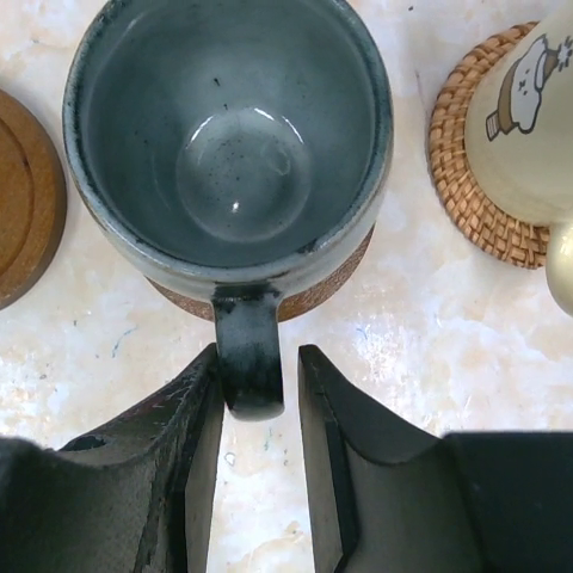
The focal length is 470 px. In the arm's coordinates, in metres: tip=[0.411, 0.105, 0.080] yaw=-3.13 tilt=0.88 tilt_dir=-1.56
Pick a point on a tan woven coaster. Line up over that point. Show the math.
Tan woven coaster: pixel (501, 235)
Where the gripper would land: (262, 353)
Offset right in the picture ≈ 0.104 m
Offset up in the picture ≈ 0.045 m
Picture right, in the arm's axes = (cos(yaw), sin(yaw)) = (cos(-3.13), sin(-3.13)) = (-1.000, -0.012)
Picture up, in the arm's axes = (-sin(yaw), cos(yaw)) = (0.012, -1.000)
Move = offset right × picture right + offset up × picture up = 0.104 × (-1.000, -0.012) + 0.045 × (0.012, -1.000) = (-0.103, -0.046) m
Goal = tip + move = (0.411, 0.105) + (-0.103, -0.046) = (0.308, 0.059) m
Distance to move = √((-0.103)² + (-0.046)²) = 0.113 m
Lined up to begin with (within 0.02 m)? 0.113 ≥ 0.02, so no
